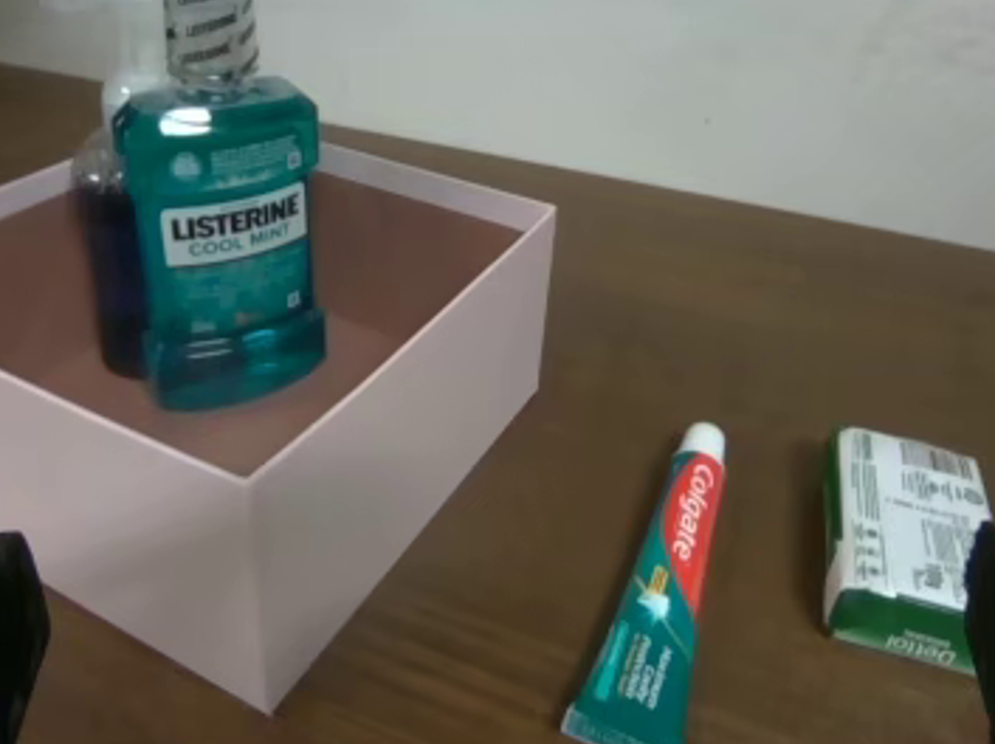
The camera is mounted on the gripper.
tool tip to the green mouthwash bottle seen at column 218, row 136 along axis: 0.25 m
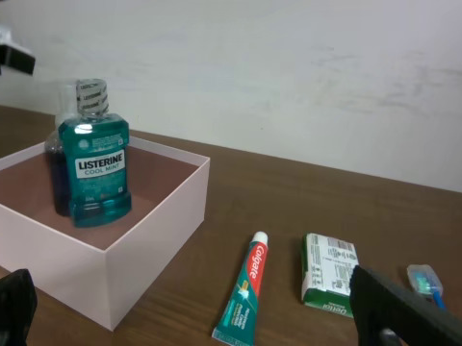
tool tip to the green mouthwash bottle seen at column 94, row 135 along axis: 0.25 m
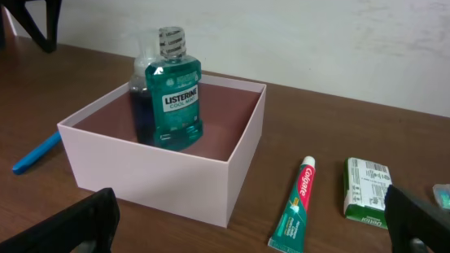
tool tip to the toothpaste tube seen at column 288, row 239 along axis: 0.11 m
